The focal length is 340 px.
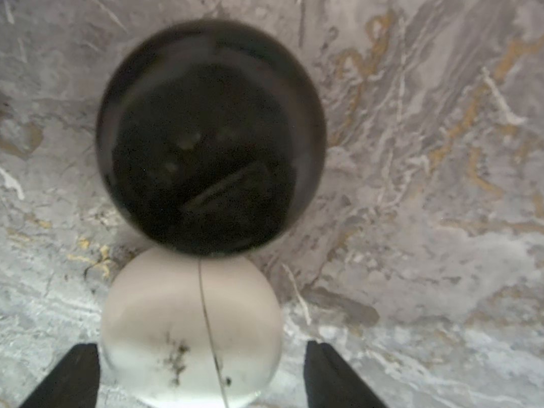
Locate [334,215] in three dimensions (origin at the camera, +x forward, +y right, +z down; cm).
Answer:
(9.6, 1.5, 0.3)

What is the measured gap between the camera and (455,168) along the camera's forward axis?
3.68 inches

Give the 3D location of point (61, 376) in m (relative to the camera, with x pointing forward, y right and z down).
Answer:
(0.074, -0.049, 0.037)

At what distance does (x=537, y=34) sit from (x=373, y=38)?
1.34 inches

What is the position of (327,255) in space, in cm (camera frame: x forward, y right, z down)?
(10.1, 1.4, 1.3)

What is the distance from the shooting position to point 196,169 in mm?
65

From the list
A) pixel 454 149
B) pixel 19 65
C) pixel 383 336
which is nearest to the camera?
pixel 19 65

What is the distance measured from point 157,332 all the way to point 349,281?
0.181ft

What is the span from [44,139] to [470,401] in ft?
0.49

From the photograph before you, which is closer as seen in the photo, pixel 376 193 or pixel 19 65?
pixel 19 65

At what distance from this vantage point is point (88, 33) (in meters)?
0.07

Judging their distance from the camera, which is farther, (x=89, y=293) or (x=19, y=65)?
(x=89, y=293)

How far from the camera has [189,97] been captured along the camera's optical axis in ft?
0.20

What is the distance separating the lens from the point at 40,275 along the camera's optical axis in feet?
0.31

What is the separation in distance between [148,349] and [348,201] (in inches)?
2.44

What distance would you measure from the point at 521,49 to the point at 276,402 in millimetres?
116

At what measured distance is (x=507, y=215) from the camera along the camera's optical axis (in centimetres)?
10.1

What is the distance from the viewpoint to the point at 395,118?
8.6 cm

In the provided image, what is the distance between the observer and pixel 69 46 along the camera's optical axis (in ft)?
0.22

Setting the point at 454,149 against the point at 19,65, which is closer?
the point at 19,65

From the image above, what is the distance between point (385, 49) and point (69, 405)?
103 millimetres

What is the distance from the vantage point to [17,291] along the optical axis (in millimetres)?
95

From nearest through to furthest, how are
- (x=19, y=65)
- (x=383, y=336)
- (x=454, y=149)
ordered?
(x=19, y=65) → (x=454, y=149) → (x=383, y=336)
